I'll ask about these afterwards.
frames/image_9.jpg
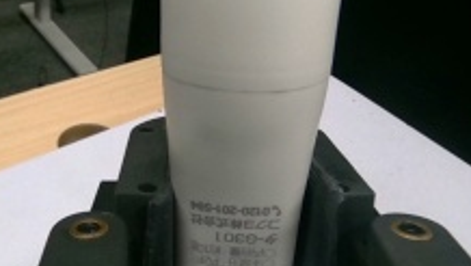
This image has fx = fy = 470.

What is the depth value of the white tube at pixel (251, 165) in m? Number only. 0.08
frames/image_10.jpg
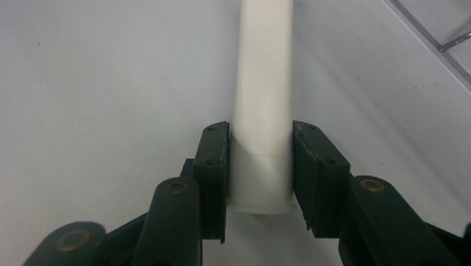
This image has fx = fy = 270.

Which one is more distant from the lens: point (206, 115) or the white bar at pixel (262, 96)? point (206, 115)
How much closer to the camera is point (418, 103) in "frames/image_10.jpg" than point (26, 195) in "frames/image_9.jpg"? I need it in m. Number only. 0.17
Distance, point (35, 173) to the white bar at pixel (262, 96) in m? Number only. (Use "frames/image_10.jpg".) 0.11
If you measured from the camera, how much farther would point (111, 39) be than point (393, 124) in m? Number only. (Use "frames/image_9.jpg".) 1.22
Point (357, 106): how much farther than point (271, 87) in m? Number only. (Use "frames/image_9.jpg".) 0.38
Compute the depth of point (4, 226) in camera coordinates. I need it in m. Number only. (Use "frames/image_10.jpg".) 0.12
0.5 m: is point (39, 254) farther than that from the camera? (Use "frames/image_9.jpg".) No.
